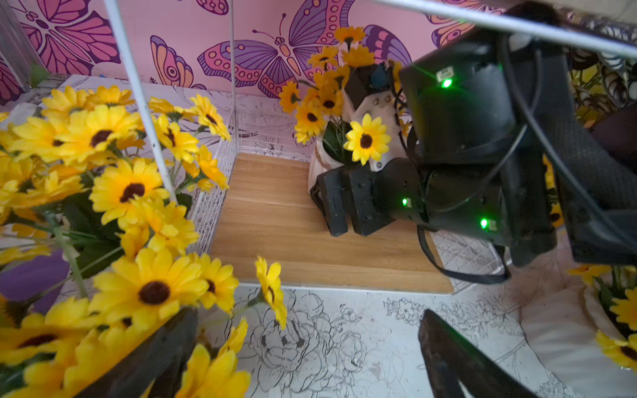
How far does the arm still need to advance before the fingertips are even with the sunflower pot near (562, 319)? Give it in mm.
Something like 88 millimetres.
How much lateral travel brings the tool tip in line with the sunflower pot near (562, 319)? Give it in mm.
About 262 millimetres to the right.
